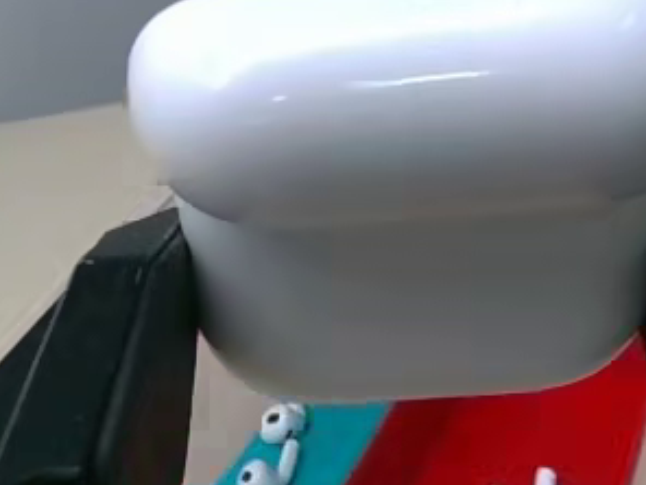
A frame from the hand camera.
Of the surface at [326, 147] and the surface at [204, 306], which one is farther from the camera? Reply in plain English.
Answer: The surface at [204, 306] is deeper.
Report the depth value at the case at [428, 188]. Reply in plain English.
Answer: The depth is 7.3 centimeters.
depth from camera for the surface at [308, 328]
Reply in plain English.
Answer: About 9.0 centimeters from the camera.
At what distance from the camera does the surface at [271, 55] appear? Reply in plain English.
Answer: The camera is 6.9 centimeters from the surface at [271, 55].
